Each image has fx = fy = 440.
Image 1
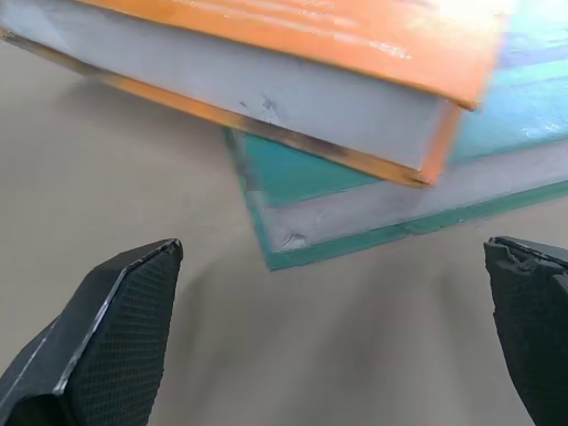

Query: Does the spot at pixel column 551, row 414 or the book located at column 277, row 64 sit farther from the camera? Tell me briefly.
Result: The book located at column 277, row 64 is the farther one.
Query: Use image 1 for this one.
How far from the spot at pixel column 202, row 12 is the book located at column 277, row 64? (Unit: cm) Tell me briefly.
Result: Best guess: 3.0 centimeters.
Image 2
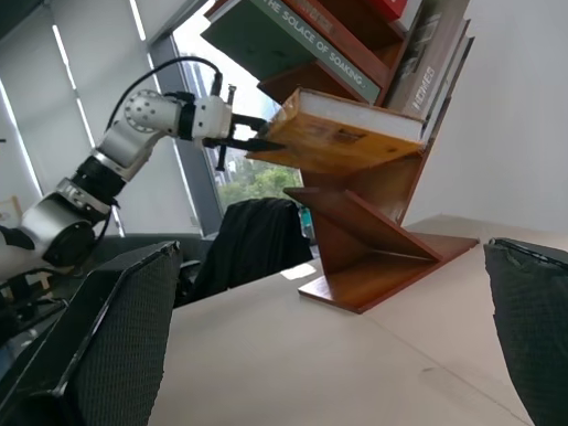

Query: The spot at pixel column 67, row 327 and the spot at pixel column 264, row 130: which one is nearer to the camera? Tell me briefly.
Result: Closer: the spot at pixel column 67, row 327
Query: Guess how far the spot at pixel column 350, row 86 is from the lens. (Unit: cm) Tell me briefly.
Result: Roughly 55.8 centimeters from the viewpoint.
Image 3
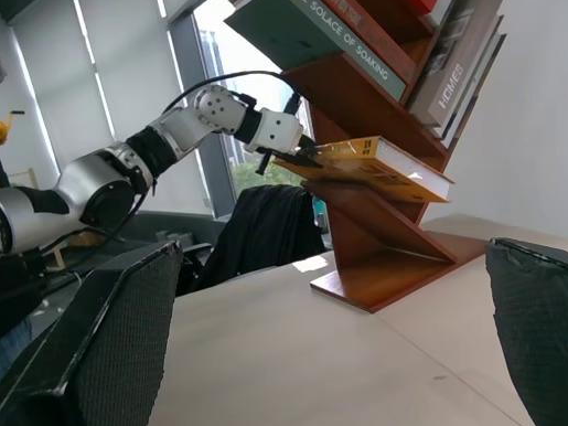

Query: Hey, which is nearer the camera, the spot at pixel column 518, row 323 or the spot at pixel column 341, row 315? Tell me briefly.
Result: The spot at pixel column 518, row 323 is closer to the camera.
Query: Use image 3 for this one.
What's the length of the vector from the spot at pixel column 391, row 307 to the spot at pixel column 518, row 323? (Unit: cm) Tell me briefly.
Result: That's roughly 52.7 centimeters.
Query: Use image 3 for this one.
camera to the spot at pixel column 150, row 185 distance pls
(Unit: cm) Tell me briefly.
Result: I'd estimate 53.5 centimeters.
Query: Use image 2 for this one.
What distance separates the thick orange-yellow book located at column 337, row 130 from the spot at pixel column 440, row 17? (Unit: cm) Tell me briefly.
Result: roughly 23.9 centimeters
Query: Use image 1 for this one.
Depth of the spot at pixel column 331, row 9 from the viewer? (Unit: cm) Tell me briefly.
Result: I'd say 12.8 centimeters.
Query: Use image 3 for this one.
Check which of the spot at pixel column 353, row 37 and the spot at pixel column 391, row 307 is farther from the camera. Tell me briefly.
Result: The spot at pixel column 391, row 307 is further away.
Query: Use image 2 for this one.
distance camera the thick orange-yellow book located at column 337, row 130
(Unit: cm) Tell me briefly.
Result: Depth: 52.5 centimeters.
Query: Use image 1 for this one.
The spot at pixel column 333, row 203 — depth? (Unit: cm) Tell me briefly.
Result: Approximately 12.0 centimeters.
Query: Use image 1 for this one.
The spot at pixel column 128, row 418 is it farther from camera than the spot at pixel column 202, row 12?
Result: no
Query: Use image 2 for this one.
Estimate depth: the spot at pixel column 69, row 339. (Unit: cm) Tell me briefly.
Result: 6.3 centimeters.
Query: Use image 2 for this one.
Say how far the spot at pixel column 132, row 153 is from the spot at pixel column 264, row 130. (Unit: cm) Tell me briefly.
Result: Around 17.7 centimeters, point to point.
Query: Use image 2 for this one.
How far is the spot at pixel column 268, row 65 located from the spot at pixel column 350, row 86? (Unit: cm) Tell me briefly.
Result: approx 11.2 centimeters
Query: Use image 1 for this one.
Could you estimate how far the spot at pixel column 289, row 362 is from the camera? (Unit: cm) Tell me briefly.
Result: Roughly 11.1 centimeters.
